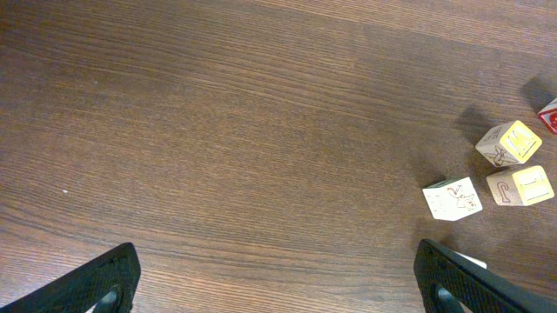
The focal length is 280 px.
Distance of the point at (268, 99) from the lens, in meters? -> 0.282 meters.
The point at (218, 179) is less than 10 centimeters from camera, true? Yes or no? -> No.
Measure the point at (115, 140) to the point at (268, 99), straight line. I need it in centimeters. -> 15.3 centimeters.
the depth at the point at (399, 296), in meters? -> 0.257 meters.
